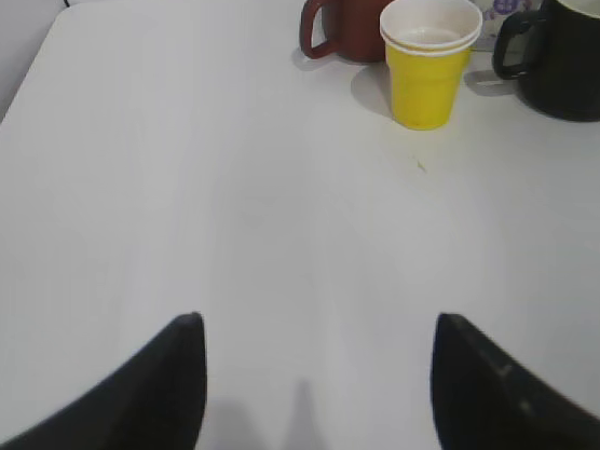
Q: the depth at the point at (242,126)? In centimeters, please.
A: 44.4 centimeters.
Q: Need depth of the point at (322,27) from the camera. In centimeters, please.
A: 50.4 centimeters.
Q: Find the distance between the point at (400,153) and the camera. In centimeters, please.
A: 40.4 centimeters.
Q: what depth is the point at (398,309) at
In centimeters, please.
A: 31.6 centimeters.
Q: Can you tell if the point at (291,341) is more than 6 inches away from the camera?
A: Yes.
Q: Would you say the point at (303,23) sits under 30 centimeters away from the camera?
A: No.
